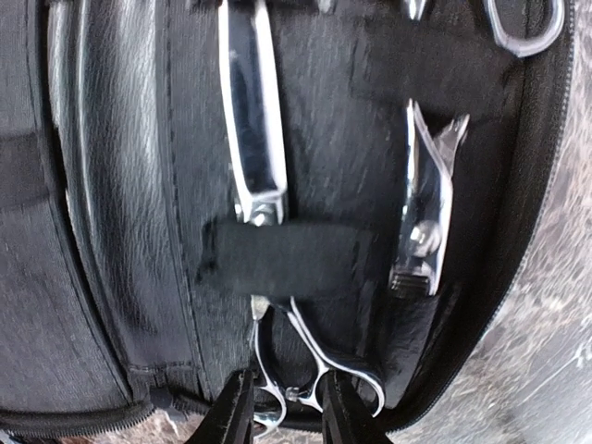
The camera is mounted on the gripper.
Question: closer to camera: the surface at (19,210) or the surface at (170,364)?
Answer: Between the surface at (19,210) and the surface at (170,364), the one that comes first in depth is the surface at (19,210).

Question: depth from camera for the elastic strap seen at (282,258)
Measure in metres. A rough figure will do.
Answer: From the viewpoint of this photo, the elastic strap seen at (282,258) is 0.07 m away.

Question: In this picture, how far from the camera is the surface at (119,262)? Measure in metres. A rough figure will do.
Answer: The estimated depth of the surface at (119,262) from the camera is 0.08 m.

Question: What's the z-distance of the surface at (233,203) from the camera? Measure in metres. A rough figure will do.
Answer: The z-distance from the camera to the surface at (233,203) is 0.07 m.

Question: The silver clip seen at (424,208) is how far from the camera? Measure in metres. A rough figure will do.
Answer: The estimated depth of the silver clip seen at (424,208) from the camera is 0.07 m.

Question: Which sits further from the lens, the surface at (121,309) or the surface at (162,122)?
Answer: In terms of distance to the camera, between the surface at (162,122) and the surface at (121,309) the larger belongs to the surface at (121,309).

